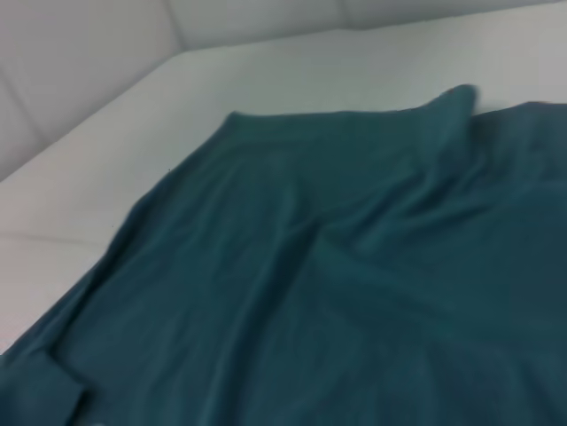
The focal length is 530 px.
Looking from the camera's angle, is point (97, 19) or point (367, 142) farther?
point (97, 19)

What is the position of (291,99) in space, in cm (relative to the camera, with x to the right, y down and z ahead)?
(0.3, -16.3, 75.7)

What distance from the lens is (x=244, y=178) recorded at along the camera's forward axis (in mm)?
600

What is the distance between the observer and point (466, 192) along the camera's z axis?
0.462 meters

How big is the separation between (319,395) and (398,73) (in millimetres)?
504

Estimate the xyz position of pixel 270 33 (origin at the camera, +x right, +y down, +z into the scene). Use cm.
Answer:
(-3.4, -34.3, 101.7)

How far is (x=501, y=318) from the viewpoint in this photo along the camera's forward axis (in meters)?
0.346

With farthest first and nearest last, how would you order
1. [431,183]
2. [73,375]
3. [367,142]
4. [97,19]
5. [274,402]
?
1. [97,19]
2. [367,142]
3. [431,183]
4. [73,375]
5. [274,402]

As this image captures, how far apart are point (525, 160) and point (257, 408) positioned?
311 millimetres

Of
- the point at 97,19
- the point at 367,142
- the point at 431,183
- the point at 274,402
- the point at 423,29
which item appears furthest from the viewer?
the point at 97,19

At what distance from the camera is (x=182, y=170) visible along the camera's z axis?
66.0 cm

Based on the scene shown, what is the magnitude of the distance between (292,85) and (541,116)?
0.381m

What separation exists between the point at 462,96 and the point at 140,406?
0.408m

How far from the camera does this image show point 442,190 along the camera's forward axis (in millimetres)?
474

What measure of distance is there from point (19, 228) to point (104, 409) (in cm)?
37.5

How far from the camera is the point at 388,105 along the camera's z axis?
0.652 m

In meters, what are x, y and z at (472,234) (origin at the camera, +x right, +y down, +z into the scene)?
(0.143, 0.015, 0.418)

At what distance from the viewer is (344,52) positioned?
2.795ft

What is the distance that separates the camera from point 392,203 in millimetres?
481

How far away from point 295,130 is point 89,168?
12.34 inches

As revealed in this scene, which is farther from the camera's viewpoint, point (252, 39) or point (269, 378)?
point (252, 39)

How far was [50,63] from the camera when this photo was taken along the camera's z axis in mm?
910

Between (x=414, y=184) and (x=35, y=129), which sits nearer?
(x=414, y=184)
